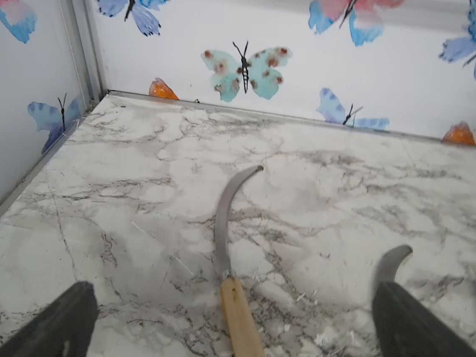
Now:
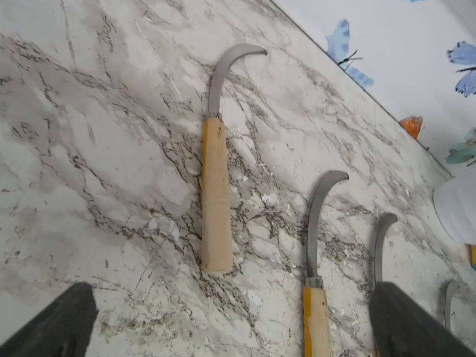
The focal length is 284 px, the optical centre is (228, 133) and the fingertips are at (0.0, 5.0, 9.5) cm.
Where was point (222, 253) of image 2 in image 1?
out of view
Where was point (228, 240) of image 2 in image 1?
out of view
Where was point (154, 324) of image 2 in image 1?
out of view
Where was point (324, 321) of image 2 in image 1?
out of view
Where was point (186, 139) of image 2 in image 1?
[208, 317]
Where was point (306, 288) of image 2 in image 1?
out of view
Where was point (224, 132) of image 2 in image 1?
[244, 287]
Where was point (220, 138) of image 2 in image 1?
[238, 302]
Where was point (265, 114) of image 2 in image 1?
[283, 234]
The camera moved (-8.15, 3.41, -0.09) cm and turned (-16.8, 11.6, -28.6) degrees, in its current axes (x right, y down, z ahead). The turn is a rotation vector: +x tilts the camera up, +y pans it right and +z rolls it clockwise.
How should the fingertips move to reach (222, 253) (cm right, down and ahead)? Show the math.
In image 1: out of view, so can't triangulate
Estimated depth ~ 21.3 cm
Right of the camera ~ -0.4 cm
Down from the camera ~ 8.4 cm
Offset = (right, down, depth) - fingertips = (-0.4, 8.4, 21.3) - (0.0, 5.0, 9.5) = (-0.4, 3.4, 11.8) cm
Between the fingers? no
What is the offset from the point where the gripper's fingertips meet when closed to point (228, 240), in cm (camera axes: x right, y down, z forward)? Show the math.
In image 1: out of view, so can't triangulate
Estimated depth ~ 22.1 cm
Right of the camera ~ 0.0 cm
Down from the camera ~ 7.8 cm
Offset = (right, down, depth) - fingertips = (0.0, 7.8, 22.1) - (0.0, 5.0, 9.5) = (0.0, 2.8, 12.6) cm
Between the fingers? no
